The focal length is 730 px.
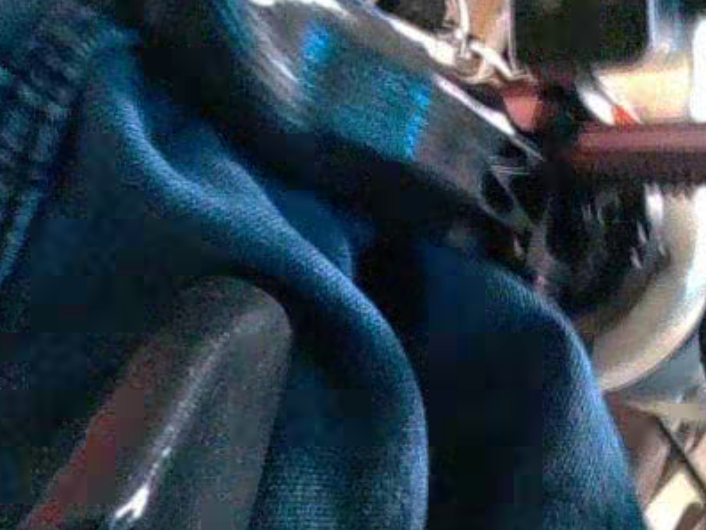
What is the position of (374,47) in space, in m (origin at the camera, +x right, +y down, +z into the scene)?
(0.003, -0.033, 0.110)

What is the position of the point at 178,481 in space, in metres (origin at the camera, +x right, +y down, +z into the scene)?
(-0.015, 0.019, 0.067)

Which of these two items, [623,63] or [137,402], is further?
[623,63]

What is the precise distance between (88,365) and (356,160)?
0.048m

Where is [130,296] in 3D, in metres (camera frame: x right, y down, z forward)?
(-0.030, 0.004, 0.104)

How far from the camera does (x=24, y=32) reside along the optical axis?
107 millimetres

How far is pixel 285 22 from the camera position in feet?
0.335

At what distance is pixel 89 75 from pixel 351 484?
0.066 meters

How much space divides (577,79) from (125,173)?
0.089m

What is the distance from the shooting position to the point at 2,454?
0.108 meters

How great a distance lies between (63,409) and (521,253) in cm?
7.7

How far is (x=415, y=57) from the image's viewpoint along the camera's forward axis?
0.376 ft

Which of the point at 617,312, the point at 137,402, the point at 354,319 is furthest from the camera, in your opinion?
the point at 617,312

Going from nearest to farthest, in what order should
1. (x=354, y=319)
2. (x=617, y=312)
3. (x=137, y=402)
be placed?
(x=137, y=402) < (x=354, y=319) < (x=617, y=312)

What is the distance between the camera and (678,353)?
0.174m

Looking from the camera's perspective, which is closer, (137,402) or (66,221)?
(137,402)

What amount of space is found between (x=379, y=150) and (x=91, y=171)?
0.132 ft

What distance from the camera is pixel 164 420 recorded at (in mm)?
69

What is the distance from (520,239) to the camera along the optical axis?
5.04 inches

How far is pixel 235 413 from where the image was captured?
0.080 metres

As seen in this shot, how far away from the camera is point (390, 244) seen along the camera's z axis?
0.124 metres

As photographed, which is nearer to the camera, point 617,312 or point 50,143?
point 50,143

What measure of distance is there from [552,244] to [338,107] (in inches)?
2.07
